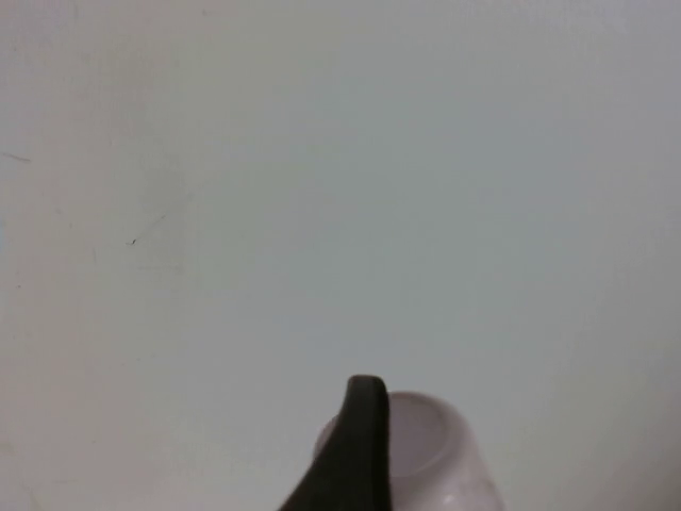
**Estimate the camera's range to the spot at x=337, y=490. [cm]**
8 cm.

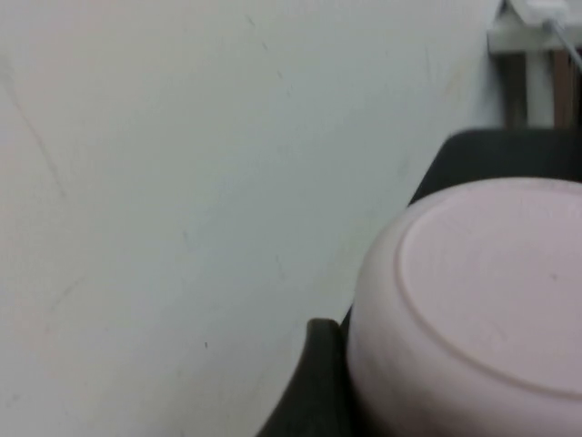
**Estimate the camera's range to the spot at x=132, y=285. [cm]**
27 cm.

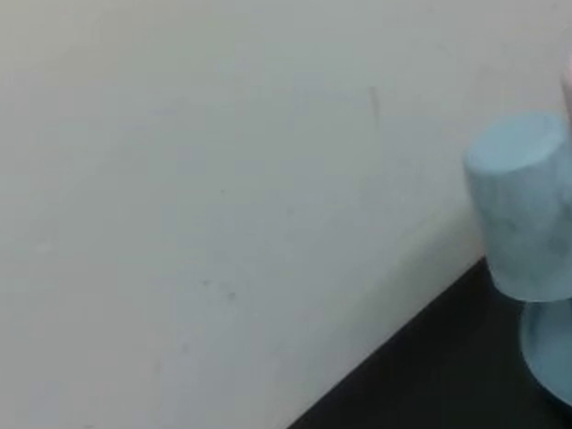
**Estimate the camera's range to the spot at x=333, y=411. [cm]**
76 cm.

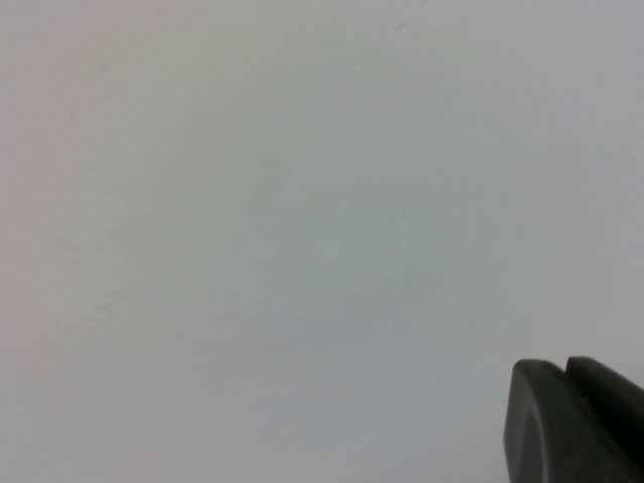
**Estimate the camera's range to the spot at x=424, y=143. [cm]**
31 cm.

